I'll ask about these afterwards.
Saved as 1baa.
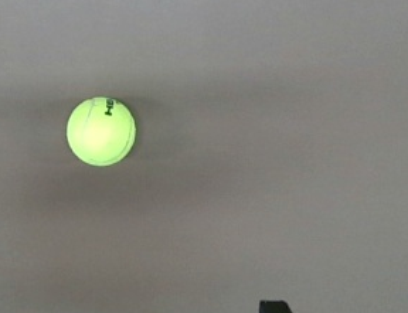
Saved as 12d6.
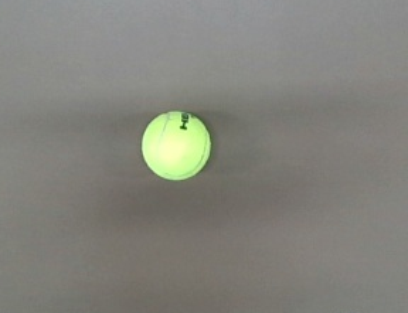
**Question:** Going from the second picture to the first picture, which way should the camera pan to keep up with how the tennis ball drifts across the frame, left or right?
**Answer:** Left.

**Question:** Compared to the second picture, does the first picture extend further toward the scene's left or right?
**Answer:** Right.

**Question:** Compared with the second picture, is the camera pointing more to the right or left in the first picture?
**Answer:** Right.

